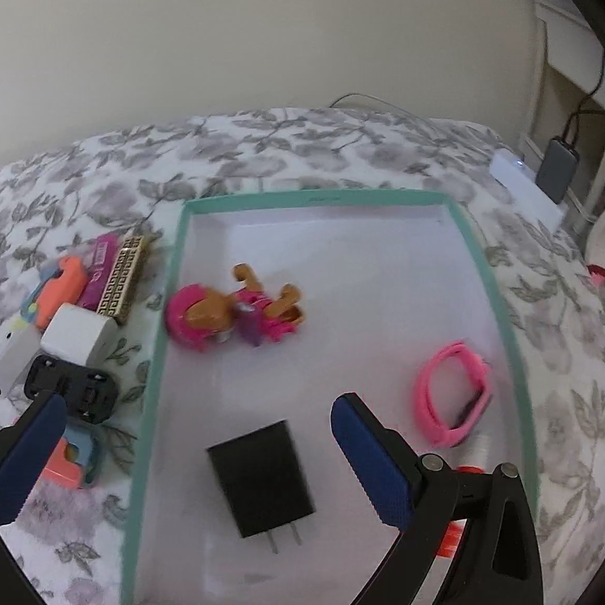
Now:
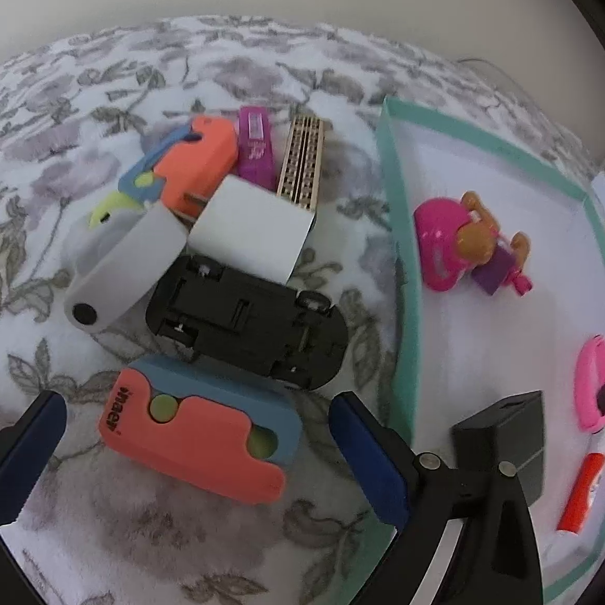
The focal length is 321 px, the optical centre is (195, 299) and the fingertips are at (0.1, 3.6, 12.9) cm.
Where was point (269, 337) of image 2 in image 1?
[73, 396]
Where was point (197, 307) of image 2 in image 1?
[42, 383]
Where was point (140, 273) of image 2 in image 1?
[14, 367]
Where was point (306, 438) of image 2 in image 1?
[111, 456]
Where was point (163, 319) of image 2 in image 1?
[30, 390]
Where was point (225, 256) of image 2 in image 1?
[58, 353]
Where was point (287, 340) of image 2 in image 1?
[82, 397]
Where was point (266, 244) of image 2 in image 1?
[78, 343]
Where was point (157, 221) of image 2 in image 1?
[26, 336]
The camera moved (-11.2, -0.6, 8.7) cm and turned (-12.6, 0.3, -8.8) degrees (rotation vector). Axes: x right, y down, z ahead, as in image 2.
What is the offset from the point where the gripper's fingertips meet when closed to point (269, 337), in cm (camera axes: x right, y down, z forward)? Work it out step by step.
Same point in image 1: (73, 396)
Lens distortion: too large to triangulate
Depth ≈ 11.2 cm
Right of the camera = (x - centre x) * depth / focal length = (269 - 195) * 11.2 / 321 = 2.6 cm
Down from the camera = (y - centre y) * depth / focal length = (337 - 299) * 11.2 / 321 = 1.3 cm
From the fingertips = (right, down, depth) - fingertips = (2.6, 1.3, 11.2) - (0.1, 3.6, 12.9) = (2.5, -2.3, -1.7) cm
Would closing now pinch that exact spot? no
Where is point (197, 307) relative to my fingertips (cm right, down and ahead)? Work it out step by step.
Same point in image 1: (42, 383)
Lens distortion: too large to triangulate
Depth ≈ 11.7 cm
Right of the camera = (x - centre x) * depth / focal length = (197 - 195) * 11.7 / 321 = 0.1 cm
Down from the camera = (y - centre y) * depth / focal length = (307 - 299) * 11.7 / 321 = 0.3 cm
From the fingertips = (right, down, depth) - fingertips = (0.1, 0.3, 11.7) - (0.1, 3.6, 12.9) = (0.0, -3.3, -1.2) cm
Would closing now pinch that exact spot? no
